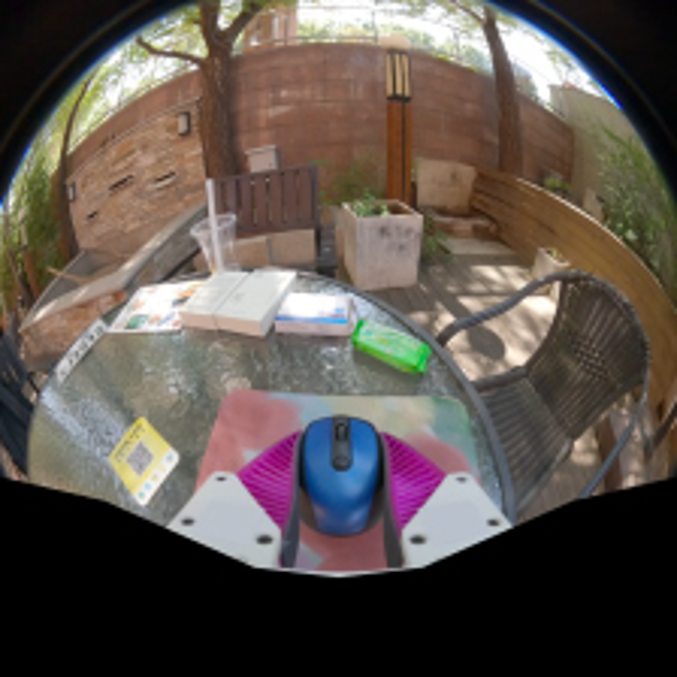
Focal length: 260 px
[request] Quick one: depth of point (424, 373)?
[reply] 28.3 cm
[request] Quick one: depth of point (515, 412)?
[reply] 59.6 cm
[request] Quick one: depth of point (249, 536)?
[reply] 6.1 cm
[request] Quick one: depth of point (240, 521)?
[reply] 6.8 cm
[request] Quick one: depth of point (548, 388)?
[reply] 59.4 cm
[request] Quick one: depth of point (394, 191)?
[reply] 179.6 cm
